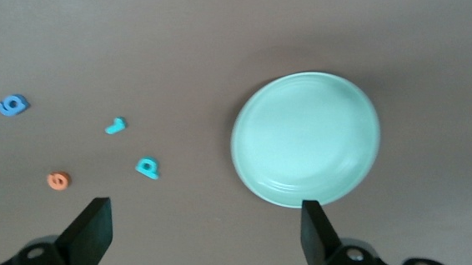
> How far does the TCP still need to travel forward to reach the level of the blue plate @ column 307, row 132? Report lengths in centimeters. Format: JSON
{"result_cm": 28.6}
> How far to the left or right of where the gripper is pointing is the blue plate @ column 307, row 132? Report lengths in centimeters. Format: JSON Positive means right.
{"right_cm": 12.1}
